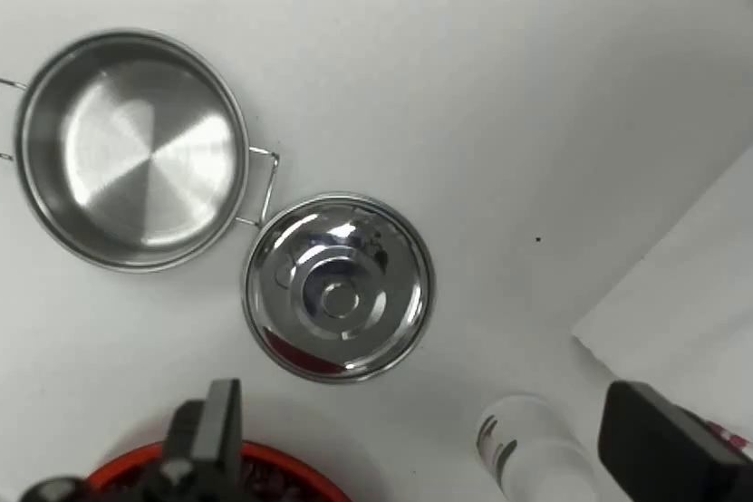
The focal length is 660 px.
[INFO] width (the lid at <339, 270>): 0.09 meters
